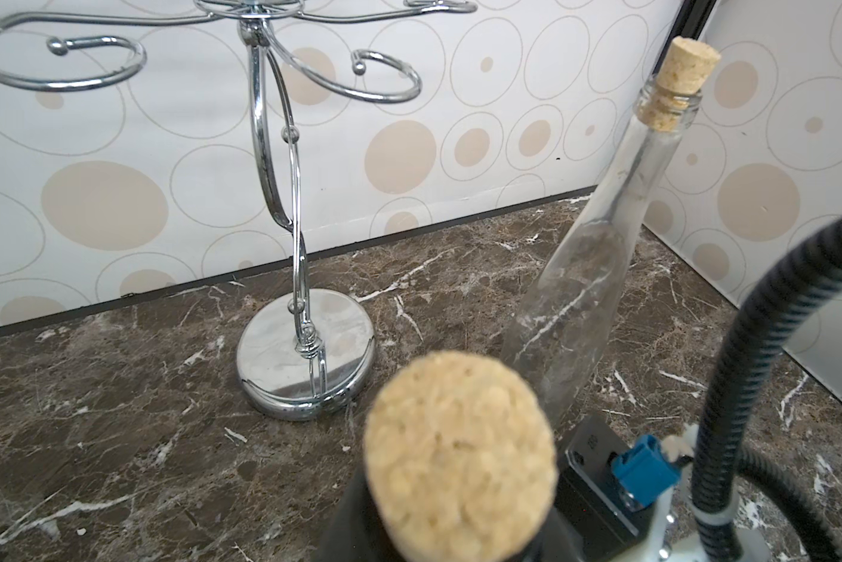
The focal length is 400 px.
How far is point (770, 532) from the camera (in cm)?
36.5
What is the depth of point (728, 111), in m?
0.579
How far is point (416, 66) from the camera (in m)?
0.479
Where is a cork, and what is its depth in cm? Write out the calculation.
Pixel: (497, 490)
Opposite edges: (373, 498), (548, 425)
Apparent size = sqrt((548 - 373)^2 + (498 - 425)^2) = 190 px
Real size: about 2.6 cm
Depth = focal length * real size / apparent size = 400 * 2.6 / 190 = 5.5 cm
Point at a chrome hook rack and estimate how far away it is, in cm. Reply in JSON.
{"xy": [302, 373], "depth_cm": 40.1}
